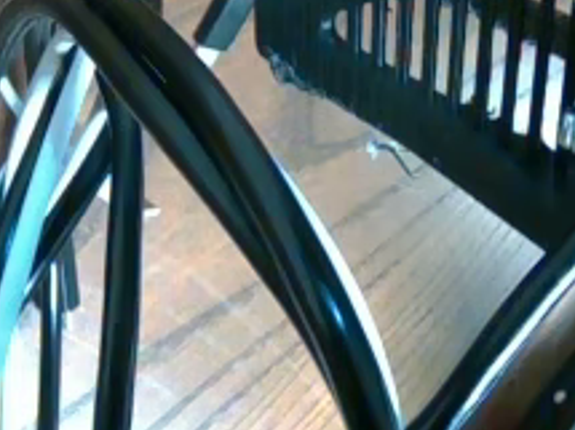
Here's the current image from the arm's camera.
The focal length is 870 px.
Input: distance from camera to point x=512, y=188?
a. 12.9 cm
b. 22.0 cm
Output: a. 12.9 cm
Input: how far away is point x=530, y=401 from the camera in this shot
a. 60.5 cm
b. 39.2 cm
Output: b. 39.2 cm
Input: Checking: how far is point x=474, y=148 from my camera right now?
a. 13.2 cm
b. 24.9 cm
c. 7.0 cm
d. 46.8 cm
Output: a. 13.2 cm
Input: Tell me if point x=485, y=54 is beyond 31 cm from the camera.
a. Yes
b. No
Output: b. No
